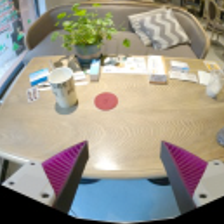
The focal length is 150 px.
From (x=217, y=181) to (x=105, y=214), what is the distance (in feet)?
2.75

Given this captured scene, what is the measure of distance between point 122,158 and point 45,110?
0.34 metres

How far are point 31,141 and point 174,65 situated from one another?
721 mm

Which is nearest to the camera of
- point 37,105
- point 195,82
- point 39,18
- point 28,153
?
point 28,153

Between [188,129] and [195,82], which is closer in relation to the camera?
[188,129]

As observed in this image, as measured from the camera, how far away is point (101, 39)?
65.6 centimetres

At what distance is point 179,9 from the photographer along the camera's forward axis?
1.26 metres

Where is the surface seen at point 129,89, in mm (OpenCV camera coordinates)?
(71, -93, 622)

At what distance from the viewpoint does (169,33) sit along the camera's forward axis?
122.1 cm

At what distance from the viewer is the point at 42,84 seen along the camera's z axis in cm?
65.2

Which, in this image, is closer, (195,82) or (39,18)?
(195,82)

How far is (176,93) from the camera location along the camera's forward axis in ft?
1.97

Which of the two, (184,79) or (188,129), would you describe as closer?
(188,129)

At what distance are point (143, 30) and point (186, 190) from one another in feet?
5.00

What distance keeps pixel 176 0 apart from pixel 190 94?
629.8cm

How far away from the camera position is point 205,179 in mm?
77

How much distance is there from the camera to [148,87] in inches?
24.67

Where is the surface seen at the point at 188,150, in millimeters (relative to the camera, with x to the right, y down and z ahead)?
(240, 133, 437)

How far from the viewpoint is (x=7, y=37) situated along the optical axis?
1.14 metres

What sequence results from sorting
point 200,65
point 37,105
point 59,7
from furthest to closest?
1. point 59,7
2. point 200,65
3. point 37,105

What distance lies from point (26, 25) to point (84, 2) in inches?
30.00

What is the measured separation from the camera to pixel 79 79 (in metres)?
0.67

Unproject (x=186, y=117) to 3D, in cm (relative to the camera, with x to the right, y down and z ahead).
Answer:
(27.6, 2.8, 51.9)
